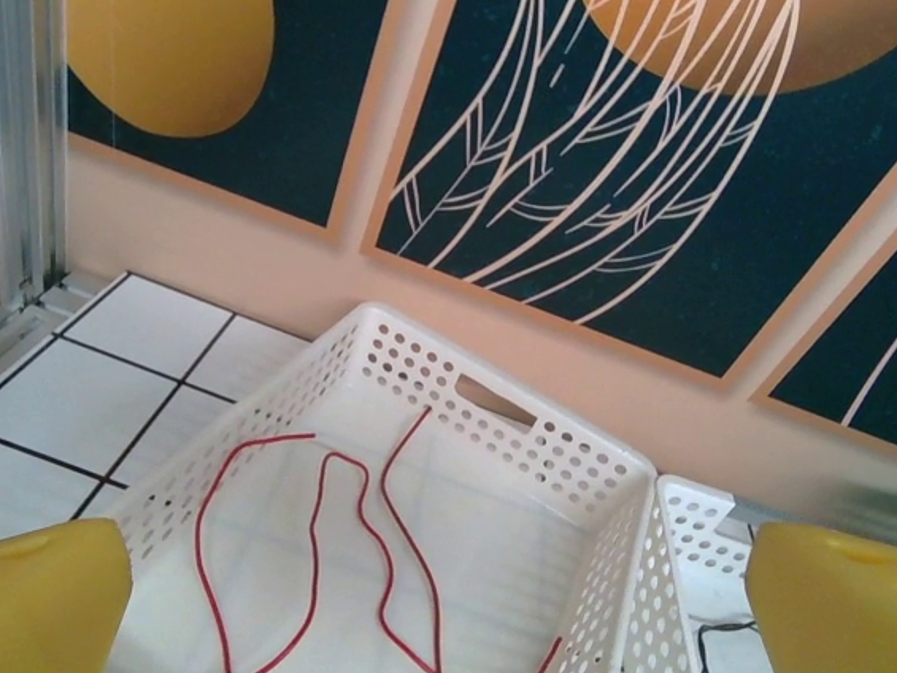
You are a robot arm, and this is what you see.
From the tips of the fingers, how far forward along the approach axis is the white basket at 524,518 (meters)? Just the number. 0.294
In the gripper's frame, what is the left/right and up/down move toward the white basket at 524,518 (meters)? 0.070 right and 0.273 down
